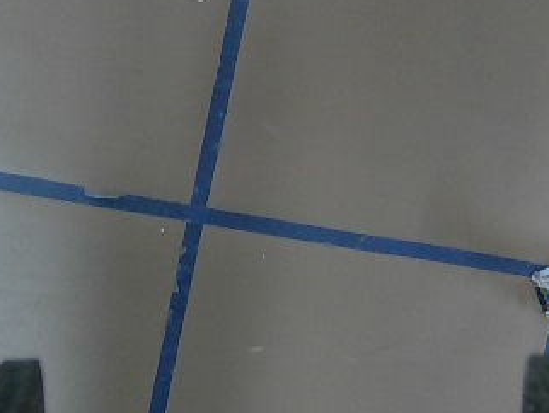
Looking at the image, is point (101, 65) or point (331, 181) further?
point (331, 181)

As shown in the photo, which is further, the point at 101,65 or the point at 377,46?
the point at 377,46

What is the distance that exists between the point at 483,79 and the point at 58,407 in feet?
1.015

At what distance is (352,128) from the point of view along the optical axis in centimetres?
45.7

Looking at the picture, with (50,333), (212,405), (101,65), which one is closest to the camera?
(101,65)

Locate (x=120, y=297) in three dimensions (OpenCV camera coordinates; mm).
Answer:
(-88, 52, 450)

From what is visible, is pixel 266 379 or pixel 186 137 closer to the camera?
pixel 186 137

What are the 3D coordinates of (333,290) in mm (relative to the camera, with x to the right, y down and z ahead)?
(34, 50, 477)

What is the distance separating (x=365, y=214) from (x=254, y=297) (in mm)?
81

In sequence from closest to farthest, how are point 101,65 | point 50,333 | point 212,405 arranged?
point 101,65 → point 50,333 → point 212,405

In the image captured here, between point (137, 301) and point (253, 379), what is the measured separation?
0.281 feet

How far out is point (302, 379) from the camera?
48.6cm

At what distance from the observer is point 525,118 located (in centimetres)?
47.9

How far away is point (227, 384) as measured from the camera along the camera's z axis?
0.476 meters

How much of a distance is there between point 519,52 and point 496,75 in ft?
0.061

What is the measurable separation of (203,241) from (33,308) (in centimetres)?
10.2

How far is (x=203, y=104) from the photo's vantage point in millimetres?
435

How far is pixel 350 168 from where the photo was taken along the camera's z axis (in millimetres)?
462

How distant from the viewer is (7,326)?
0.440m

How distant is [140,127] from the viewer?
431 millimetres

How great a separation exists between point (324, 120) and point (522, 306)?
17.5 cm

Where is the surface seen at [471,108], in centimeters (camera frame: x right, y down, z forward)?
(11.4, -5.7, 47.0)

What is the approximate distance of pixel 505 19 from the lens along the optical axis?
0.462 m
